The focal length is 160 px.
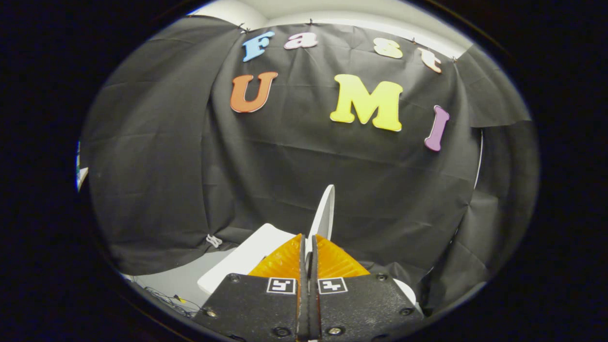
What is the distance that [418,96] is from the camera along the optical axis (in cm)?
59.6

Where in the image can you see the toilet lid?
[325, 213]

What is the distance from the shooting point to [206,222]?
3.365ft

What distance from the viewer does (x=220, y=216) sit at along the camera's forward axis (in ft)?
3.590

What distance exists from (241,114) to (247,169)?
1.434 feet

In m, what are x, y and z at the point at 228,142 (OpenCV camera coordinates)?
(-0.519, -0.225, 0.967)

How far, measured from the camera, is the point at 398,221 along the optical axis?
31.65 inches

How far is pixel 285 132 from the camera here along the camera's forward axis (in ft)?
2.925

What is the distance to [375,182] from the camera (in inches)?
31.63

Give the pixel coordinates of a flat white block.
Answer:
(247, 258)

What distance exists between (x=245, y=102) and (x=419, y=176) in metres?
1.203

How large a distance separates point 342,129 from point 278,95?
0.459 m

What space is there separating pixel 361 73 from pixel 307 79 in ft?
1.051

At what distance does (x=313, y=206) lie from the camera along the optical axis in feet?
3.097

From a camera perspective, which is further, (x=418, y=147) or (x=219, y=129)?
(x=219, y=129)

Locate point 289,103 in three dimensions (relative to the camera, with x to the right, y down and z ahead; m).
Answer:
(-0.087, -0.460, 0.842)

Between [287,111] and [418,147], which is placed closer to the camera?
[418,147]

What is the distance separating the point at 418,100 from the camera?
60.6cm
